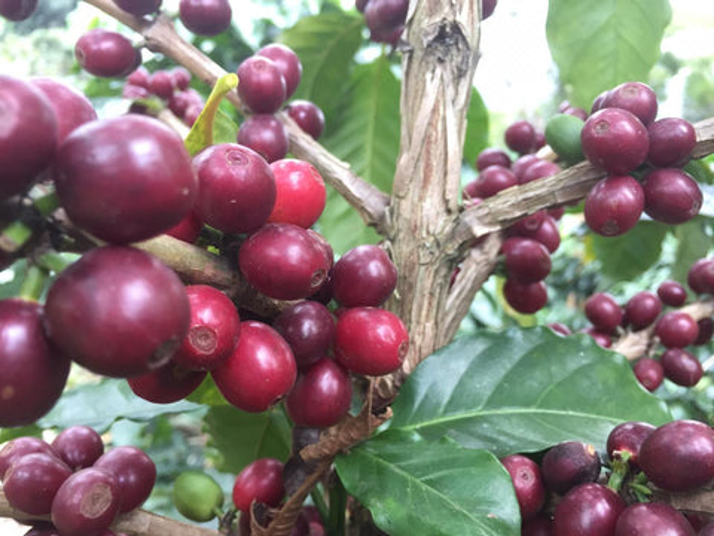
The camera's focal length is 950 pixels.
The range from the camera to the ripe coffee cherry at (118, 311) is 10.8 centimeters.
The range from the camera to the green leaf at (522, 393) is 19.5 centimeters.
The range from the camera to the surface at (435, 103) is 19.9 centimeters.
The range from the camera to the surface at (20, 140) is 10.5 centimeters.
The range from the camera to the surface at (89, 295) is 10.8 centimeters.
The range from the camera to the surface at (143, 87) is 24.6 centimeters.
